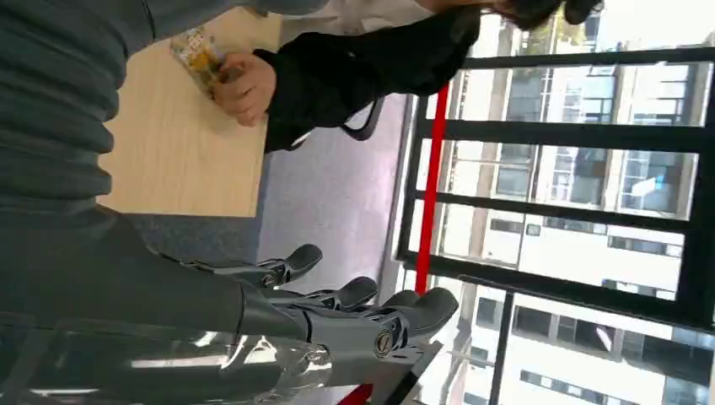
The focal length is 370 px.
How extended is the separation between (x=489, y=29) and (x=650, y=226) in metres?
2.138

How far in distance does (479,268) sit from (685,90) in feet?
6.802

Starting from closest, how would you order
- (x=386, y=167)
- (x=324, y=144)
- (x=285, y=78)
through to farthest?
(x=285, y=78) < (x=324, y=144) < (x=386, y=167)

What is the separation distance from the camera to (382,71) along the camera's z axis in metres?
0.787

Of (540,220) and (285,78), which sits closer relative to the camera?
(285,78)

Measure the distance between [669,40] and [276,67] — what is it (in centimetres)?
336.6

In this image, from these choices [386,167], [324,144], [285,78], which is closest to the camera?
[285,78]

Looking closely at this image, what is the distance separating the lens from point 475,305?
349.5cm

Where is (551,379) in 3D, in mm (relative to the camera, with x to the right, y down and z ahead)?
(1704, 1529, 3179)

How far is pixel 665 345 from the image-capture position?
2.840 meters

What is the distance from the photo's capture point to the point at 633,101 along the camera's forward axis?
2.856m

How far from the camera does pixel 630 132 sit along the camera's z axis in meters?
2.872

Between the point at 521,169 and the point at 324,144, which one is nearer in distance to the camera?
the point at 324,144

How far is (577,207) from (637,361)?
1322 mm

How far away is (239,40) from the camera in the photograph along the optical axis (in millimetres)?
625

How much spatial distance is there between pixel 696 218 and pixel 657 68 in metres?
1.175

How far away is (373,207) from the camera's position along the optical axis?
3073 millimetres

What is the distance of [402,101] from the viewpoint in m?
3.338

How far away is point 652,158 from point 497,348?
2049mm

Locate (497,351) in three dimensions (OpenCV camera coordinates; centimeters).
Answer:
(128.6, 135.2, 336.0)

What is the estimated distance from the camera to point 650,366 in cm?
288.1

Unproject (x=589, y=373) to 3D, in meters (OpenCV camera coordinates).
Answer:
(1.964, 1.423, 3.060)
